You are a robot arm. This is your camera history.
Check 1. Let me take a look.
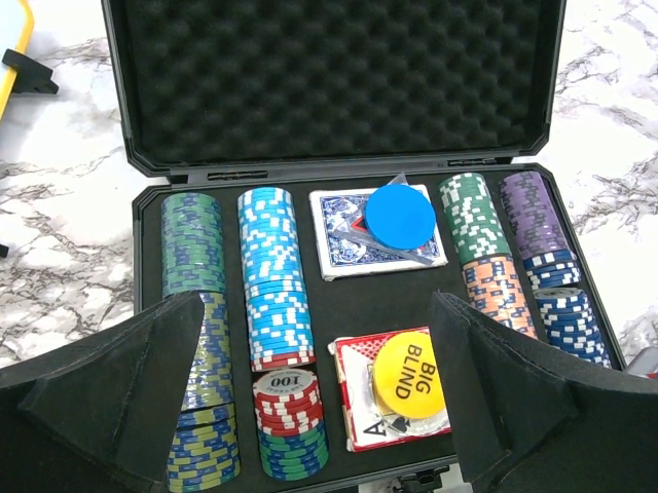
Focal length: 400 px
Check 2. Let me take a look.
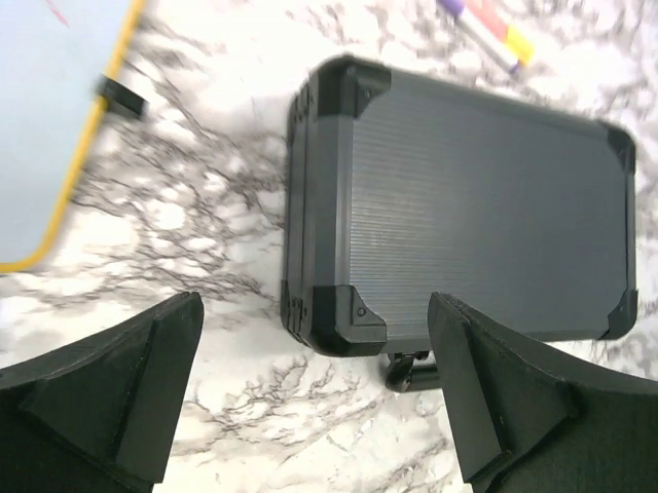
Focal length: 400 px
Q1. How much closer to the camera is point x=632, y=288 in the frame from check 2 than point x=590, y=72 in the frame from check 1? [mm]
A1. 91mm

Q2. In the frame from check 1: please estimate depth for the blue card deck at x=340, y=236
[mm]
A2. about 280mm

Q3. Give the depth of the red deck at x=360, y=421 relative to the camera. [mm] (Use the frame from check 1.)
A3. about 238mm

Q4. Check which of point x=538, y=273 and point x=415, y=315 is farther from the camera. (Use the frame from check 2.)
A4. point x=538, y=273

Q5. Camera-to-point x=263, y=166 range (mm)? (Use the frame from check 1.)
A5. about 295mm

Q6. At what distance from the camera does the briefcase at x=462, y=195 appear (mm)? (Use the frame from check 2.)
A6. about 308mm

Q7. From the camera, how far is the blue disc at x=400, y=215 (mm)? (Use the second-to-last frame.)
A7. about 277mm

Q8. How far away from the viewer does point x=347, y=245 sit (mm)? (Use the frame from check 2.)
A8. about 269mm

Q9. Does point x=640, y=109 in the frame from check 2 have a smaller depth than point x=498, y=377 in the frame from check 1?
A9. no

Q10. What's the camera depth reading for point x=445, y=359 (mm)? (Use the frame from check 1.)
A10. about 128mm

